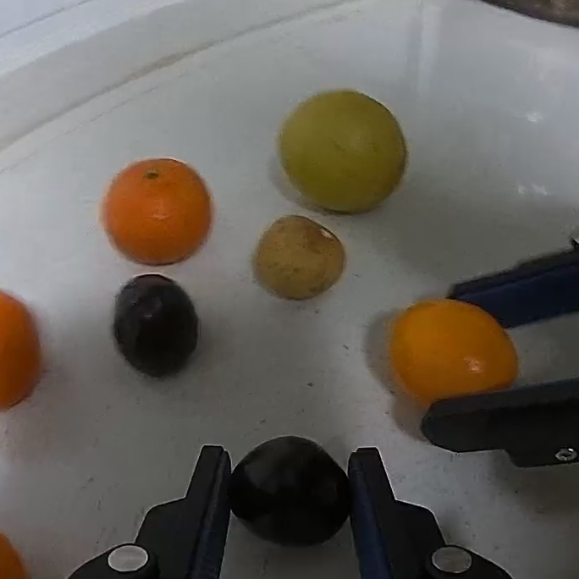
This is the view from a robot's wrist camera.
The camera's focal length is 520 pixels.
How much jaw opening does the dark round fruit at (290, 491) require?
Just about 2.8 centimeters.
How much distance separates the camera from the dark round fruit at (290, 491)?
I'd estimate 10.8 centimeters.
